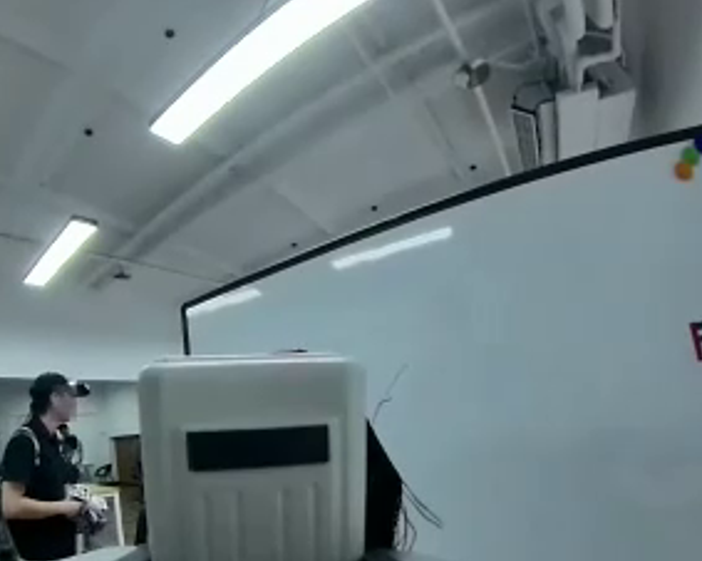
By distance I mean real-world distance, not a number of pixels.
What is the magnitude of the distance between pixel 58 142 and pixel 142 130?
0.759 meters

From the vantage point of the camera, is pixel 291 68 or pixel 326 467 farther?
pixel 291 68

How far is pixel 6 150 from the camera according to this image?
2.406 meters

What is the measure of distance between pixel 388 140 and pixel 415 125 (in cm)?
27.9

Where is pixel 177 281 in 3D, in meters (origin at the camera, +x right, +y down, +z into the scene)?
(-2.714, -0.060, 5.552)

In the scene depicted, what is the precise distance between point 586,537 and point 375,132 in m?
3.402

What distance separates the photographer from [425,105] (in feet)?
10.440

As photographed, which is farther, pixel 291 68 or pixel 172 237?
pixel 172 237

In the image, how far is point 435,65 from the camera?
106.86 inches

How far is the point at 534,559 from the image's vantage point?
502 mm

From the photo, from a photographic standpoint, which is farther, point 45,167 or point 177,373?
point 45,167

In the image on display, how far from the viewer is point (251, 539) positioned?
2.66 inches

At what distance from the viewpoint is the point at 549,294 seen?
2.042 ft

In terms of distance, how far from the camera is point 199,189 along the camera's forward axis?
11.219 ft

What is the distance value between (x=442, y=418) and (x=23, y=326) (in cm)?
517.6

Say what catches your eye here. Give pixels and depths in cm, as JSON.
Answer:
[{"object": "pale grey ribbed eraser", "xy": [249, 537], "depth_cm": 6.7}, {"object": "board", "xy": [571, 418], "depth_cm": 55.5}]

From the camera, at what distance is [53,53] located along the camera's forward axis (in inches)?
76.72

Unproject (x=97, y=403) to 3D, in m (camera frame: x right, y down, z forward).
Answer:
(-3.543, 1.639, 4.278)
